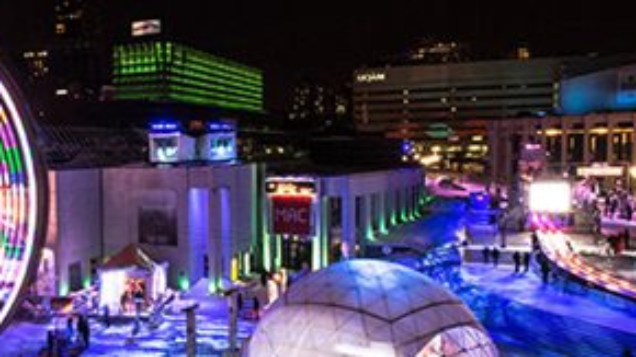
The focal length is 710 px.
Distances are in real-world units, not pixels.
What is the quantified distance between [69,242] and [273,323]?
17320 millimetres

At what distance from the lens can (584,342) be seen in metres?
26.5

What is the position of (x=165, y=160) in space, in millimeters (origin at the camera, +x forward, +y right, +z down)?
(38546, -8492, -964)

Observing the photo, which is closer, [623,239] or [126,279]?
[126,279]

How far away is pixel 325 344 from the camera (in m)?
19.7

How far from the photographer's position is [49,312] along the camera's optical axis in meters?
29.9

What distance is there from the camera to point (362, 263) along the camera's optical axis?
22.5 metres

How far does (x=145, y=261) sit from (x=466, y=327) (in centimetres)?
1704

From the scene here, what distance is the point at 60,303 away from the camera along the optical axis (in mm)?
29959

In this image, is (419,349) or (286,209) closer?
(419,349)

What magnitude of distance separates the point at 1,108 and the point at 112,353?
1508 centimetres

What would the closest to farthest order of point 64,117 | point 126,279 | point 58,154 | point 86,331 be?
1. point 86,331
2. point 126,279
3. point 58,154
4. point 64,117

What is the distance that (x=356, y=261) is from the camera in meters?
23.2

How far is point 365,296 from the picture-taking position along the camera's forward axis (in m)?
20.5

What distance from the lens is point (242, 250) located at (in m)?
40.9

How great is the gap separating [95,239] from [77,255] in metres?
1.83

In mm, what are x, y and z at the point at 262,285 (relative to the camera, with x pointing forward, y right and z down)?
(35696, -2908, 5403)

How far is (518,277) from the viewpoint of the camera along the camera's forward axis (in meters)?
36.6

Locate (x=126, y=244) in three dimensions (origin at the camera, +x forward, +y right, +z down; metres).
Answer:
(37.16, -10.38, 3.59)

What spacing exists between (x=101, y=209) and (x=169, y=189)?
429 centimetres

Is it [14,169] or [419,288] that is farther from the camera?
[419,288]

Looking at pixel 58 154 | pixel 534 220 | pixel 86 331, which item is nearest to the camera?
pixel 86 331

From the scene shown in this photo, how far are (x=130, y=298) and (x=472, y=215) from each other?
44.4 m
